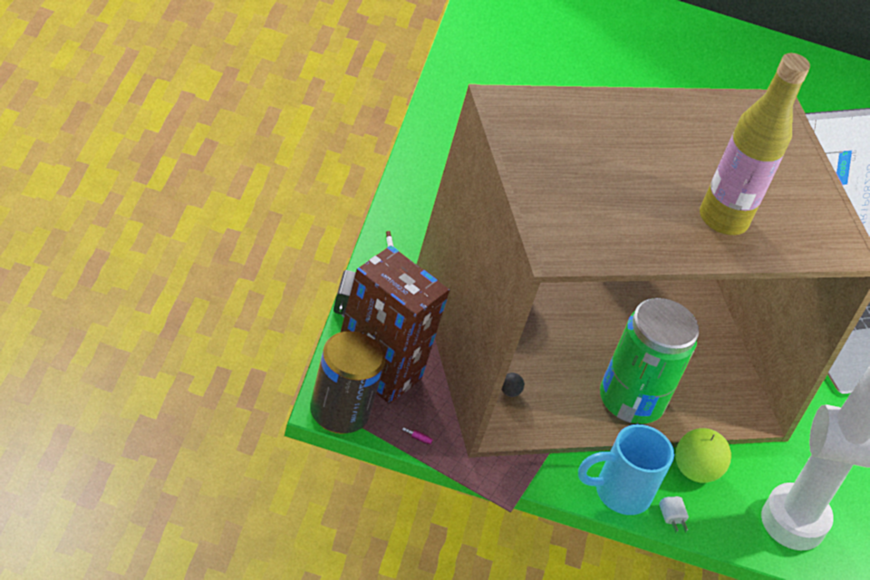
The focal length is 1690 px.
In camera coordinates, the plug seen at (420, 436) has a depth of 6.7 ft.
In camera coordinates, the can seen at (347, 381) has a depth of 6.4 ft.
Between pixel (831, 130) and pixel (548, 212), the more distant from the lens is pixel (831, 130).
